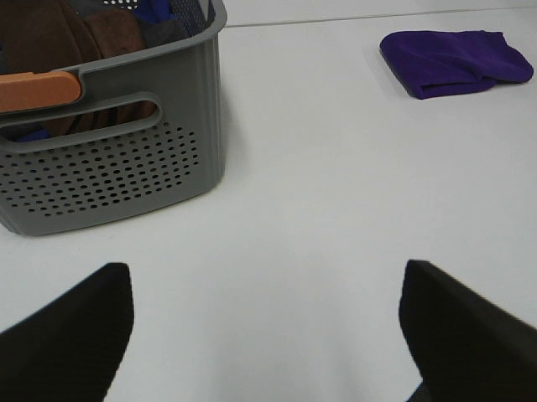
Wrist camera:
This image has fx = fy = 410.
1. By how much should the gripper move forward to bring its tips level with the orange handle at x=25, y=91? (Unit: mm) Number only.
181
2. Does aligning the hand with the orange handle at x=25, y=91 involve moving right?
no
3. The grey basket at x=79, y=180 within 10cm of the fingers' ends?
no
